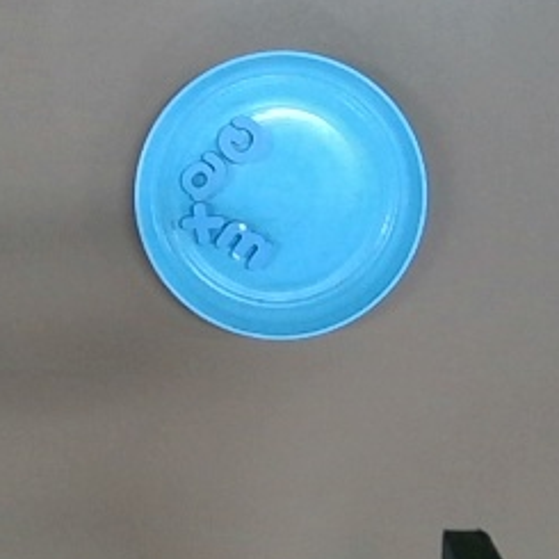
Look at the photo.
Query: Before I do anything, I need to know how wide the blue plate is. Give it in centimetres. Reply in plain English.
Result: Close to 19.7 centimeters.
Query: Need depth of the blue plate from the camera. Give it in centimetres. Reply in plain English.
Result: 61.5 centimeters or so.
